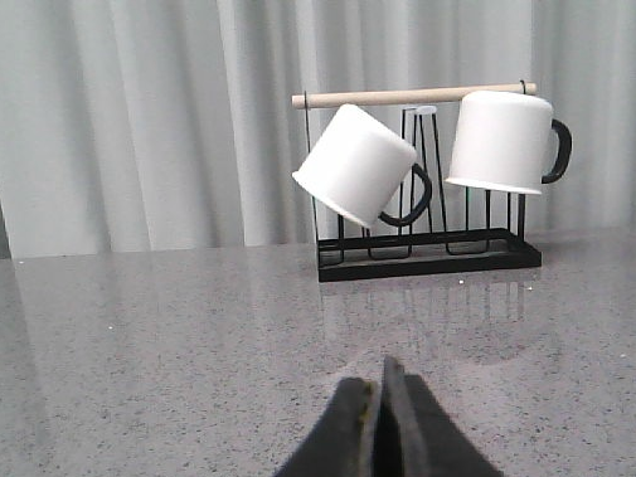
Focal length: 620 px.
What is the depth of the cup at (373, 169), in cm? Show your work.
True size ≈ 8.8 cm
Edge pixels: (341, 216), (398, 136)
Size in the image = √((398 − 341)² + (216 − 136)²) = 98 px
Depth = focal length × true size / size in the image = 620 × 8.8 / 98 = 55.7 cm
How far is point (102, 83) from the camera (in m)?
0.726
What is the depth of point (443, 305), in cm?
52.9
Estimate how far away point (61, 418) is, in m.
0.369
